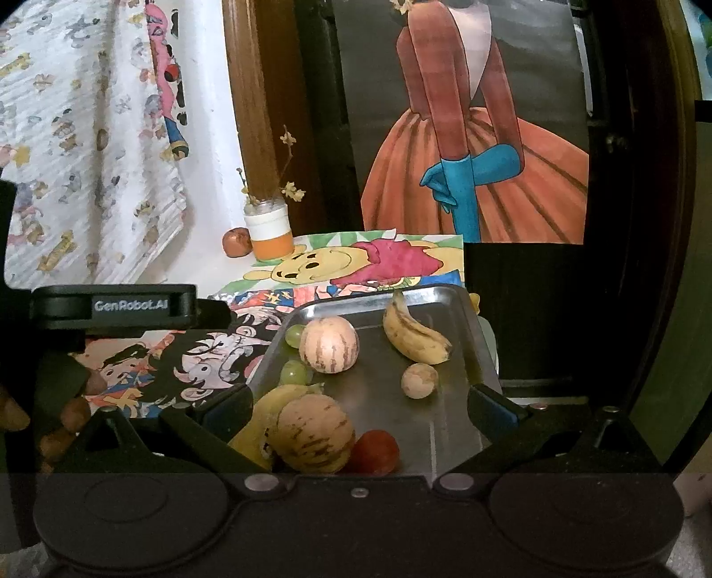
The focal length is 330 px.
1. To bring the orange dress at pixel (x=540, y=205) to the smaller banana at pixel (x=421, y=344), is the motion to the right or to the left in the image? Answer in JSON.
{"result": "left"}
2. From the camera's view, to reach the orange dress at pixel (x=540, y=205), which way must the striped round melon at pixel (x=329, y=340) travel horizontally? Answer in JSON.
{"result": "right"}
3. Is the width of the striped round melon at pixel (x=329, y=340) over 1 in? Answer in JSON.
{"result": true}
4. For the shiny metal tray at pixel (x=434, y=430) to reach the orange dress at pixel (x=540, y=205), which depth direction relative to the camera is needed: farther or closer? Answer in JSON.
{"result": "farther"}
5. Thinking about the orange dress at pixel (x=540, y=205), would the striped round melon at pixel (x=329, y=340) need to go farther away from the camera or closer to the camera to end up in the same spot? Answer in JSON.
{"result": "farther"}
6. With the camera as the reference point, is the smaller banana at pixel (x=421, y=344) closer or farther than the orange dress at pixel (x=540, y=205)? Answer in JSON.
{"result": "closer"}
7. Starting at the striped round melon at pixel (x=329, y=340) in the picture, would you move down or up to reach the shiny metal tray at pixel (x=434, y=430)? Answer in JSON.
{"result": "down"}
